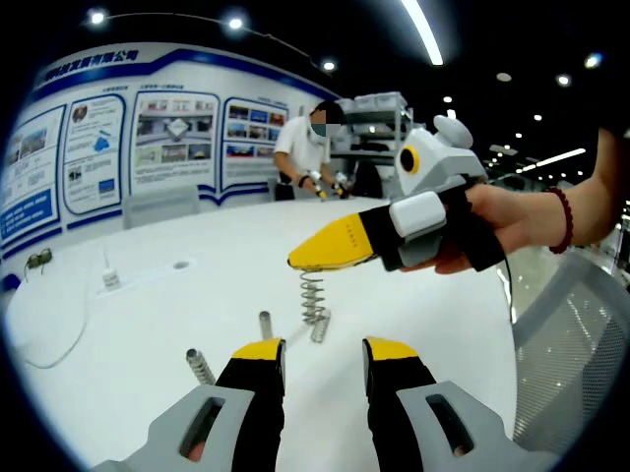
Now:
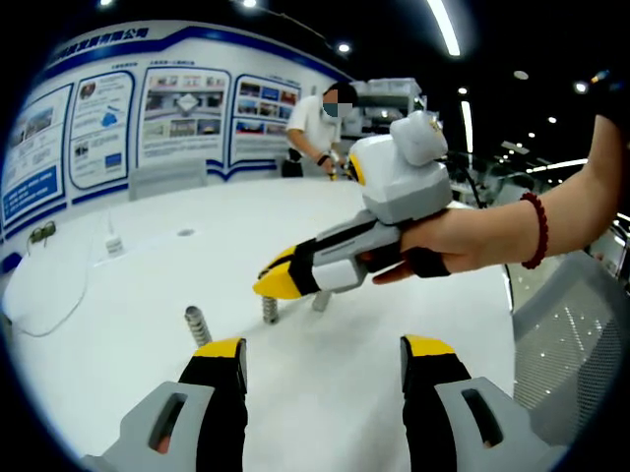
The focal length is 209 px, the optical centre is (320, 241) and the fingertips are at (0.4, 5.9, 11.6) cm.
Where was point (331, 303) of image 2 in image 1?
[328, 334]
